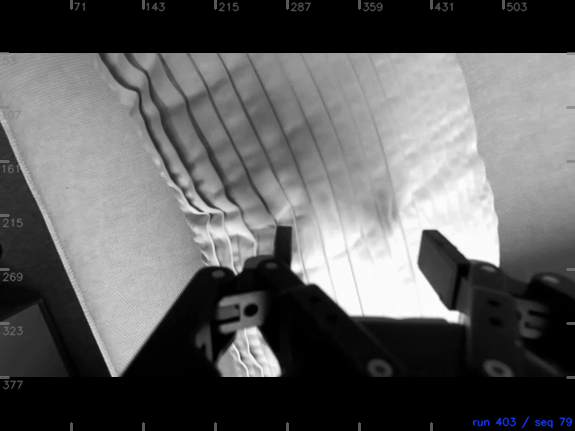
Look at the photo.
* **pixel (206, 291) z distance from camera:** 0.105 metres
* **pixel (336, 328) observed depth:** 0.083 metres
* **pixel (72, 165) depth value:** 0.304 metres
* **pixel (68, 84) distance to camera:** 0.289 metres
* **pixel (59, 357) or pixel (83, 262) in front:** pixel (83, 262)
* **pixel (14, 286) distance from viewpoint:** 0.890 metres
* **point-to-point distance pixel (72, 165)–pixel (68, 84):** 0.070 metres
